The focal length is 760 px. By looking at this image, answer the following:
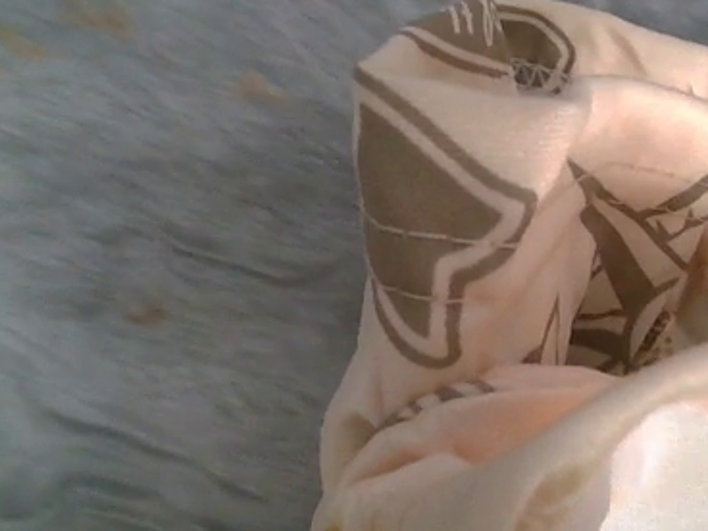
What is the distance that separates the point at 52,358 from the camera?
0.619 feet

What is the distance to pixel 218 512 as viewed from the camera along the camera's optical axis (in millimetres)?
202

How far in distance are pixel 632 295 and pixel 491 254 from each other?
0.155 feet

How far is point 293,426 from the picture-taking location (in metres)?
0.205

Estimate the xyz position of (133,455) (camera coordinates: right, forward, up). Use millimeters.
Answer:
(-54, 195, -47)

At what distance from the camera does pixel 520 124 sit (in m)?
0.082

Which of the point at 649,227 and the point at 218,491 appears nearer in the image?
the point at 649,227

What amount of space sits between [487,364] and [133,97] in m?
0.134

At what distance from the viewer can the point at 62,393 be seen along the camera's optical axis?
0.190m

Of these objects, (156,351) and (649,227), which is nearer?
(649,227)

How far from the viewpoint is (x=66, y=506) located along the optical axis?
0.630ft

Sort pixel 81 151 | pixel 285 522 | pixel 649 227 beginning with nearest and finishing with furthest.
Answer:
pixel 649 227
pixel 81 151
pixel 285 522

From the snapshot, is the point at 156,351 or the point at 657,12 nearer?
the point at 156,351

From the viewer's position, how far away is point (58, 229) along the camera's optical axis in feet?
0.613

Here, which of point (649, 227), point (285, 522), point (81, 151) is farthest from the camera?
point (285, 522)

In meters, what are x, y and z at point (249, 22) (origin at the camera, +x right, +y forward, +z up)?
(-0.026, 0.194, 0.062)

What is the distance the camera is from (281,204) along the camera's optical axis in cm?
20.0

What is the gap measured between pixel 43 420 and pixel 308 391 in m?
0.064

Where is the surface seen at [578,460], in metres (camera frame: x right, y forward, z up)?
(0.019, 0.064, -0.017)

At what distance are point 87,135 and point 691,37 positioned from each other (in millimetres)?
180

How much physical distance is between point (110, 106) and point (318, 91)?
2.00 inches

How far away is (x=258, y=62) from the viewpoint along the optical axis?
0.642ft

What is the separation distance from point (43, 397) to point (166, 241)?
0.047 meters
